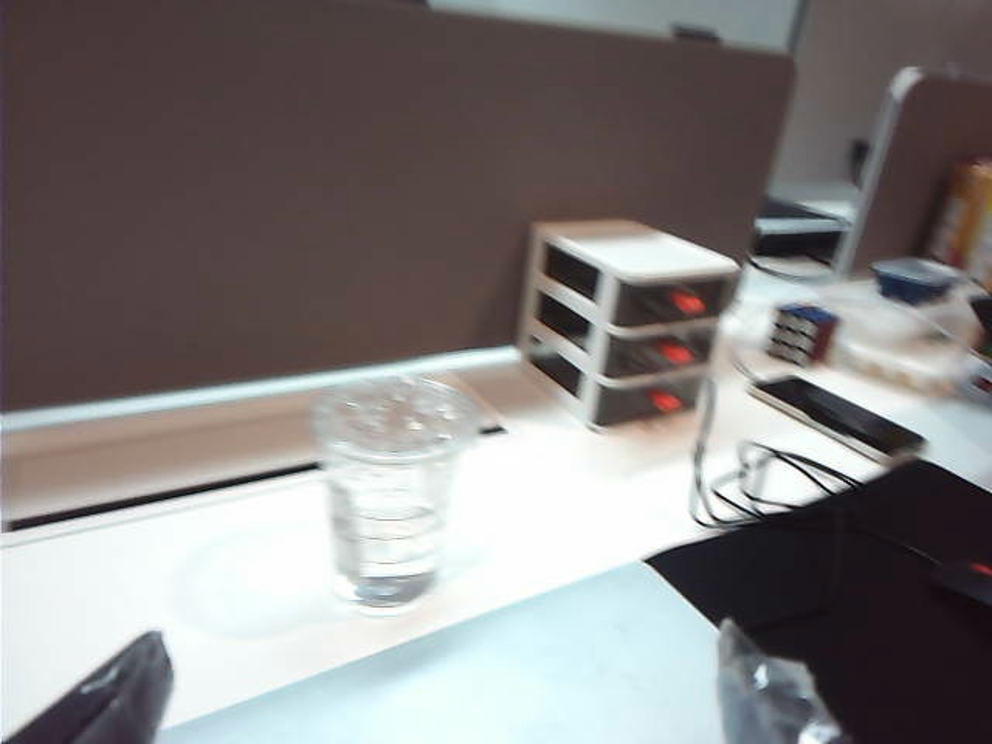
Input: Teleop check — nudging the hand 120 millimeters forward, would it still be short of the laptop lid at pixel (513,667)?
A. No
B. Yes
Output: B. Yes
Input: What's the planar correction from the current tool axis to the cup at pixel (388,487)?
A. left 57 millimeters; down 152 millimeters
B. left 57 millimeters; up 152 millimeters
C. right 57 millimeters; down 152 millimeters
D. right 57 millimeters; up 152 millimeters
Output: A. left 57 millimeters; down 152 millimeters
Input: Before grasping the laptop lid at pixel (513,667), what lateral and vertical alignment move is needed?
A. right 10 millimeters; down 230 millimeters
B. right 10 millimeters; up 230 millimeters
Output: A. right 10 millimeters; down 230 millimeters
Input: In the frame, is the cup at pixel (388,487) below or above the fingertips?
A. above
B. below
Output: A. above
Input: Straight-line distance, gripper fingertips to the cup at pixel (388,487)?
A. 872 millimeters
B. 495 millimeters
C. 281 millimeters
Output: C. 281 millimeters
